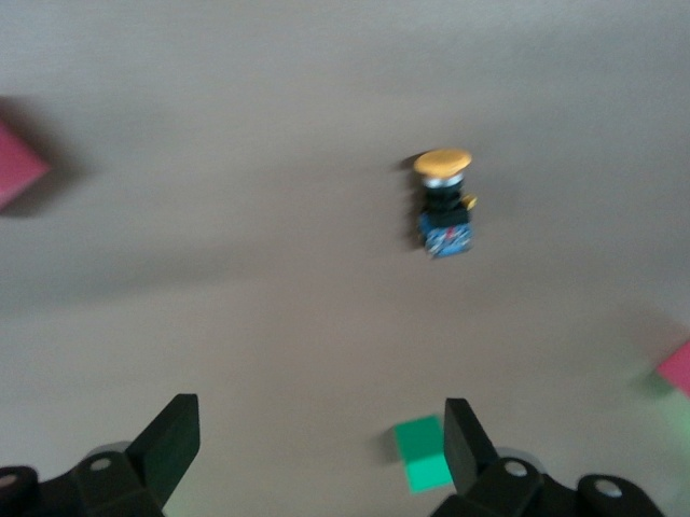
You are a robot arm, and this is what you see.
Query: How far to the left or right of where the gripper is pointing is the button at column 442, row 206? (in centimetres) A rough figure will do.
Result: right by 8 centimeters
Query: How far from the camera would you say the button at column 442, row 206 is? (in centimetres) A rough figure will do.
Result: 32 centimeters
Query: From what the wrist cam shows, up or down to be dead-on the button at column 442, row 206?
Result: up
